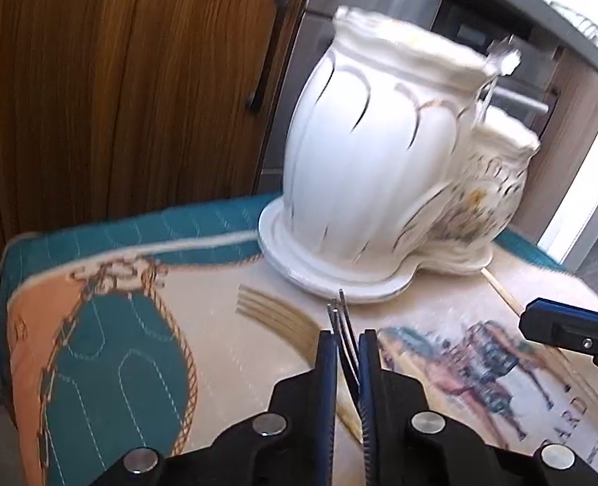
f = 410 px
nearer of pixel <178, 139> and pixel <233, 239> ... Pixel <233, 239>.
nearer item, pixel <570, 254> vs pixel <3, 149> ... Pixel <3, 149>.
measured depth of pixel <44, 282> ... 19.0 centimeters.
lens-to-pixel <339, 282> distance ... 22.2 centimeters.
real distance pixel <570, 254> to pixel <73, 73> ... 137.7 centimeters.
